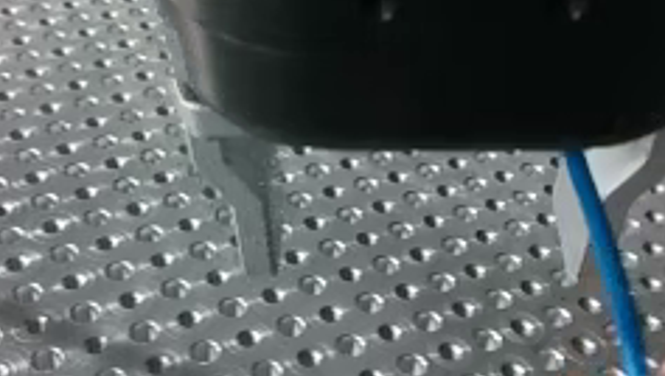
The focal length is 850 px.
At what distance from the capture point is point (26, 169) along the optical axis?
1.038ft

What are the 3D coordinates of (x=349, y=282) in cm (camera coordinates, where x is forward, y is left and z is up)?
(28.8, -0.6, -3.2)

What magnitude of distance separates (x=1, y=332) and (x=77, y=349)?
2.3cm

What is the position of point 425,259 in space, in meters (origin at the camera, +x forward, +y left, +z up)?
(0.305, -0.033, -0.026)

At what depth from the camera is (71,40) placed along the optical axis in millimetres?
391

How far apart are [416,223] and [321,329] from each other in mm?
66

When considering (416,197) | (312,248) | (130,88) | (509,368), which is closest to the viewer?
(509,368)

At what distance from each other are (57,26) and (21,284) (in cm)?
16.9

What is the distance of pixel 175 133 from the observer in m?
0.35

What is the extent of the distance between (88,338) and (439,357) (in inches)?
4.22

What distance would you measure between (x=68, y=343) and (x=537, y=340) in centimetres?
14.6

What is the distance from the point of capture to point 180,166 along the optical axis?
32.8cm

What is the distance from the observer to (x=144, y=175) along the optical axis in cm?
32.1

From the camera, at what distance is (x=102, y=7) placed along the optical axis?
0.42 m

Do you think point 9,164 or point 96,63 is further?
point 96,63

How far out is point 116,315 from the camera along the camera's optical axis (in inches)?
10.48

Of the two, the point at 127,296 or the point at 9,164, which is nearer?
the point at 127,296

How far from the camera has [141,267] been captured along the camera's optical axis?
11.15 inches

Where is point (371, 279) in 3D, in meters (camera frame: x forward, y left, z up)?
(0.290, -0.013, -0.031)

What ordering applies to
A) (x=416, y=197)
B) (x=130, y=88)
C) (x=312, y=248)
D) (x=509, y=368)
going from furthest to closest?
(x=130, y=88), (x=416, y=197), (x=312, y=248), (x=509, y=368)

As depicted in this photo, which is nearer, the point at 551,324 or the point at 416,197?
the point at 551,324

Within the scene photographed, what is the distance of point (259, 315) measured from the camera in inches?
10.71

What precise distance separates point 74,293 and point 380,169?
0.13 metres
